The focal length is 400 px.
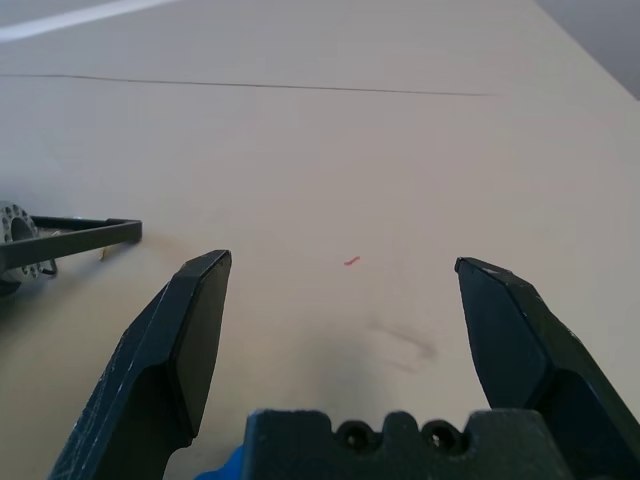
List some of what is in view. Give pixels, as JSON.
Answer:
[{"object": "blue eraser", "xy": [232, 466]}, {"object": "whiteboard", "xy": [300, 180]}]

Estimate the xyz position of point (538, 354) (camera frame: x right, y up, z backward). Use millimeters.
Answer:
(44, -23, -77)

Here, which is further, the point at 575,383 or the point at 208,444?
the point at 208,444

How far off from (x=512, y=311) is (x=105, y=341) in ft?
0.56

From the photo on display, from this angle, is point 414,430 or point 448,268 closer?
point 414,430

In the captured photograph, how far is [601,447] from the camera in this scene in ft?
0.21

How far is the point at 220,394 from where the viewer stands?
163 mm

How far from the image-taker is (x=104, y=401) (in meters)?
0.07

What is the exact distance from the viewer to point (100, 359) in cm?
17.5

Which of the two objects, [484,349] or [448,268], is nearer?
[484,349]

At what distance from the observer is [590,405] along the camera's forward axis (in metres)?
0.07

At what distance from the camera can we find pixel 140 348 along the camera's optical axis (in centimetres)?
8.0

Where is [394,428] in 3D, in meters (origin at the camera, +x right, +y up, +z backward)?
(0.012, -0.029, -0.061)

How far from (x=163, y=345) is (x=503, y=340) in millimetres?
75

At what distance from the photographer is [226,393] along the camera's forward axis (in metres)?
0.16

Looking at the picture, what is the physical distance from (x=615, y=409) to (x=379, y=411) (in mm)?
99

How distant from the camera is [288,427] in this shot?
6.1 cm
